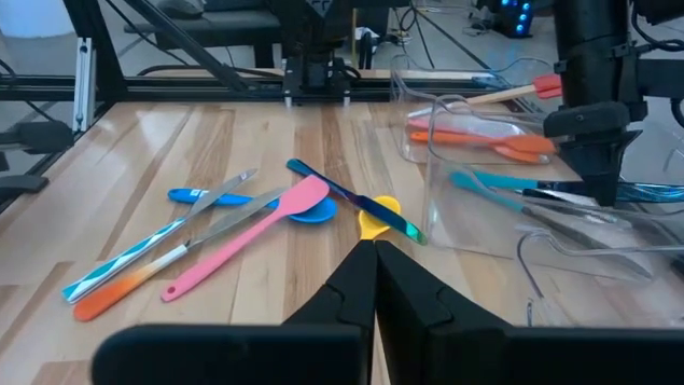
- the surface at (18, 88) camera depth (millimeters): 602
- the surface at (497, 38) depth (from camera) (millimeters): 4318
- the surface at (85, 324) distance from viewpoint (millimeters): 288
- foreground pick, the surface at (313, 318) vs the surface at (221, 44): surface at (313, 318)
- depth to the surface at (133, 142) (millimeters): 516
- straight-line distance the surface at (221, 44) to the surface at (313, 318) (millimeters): 925
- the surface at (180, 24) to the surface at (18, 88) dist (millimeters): 335
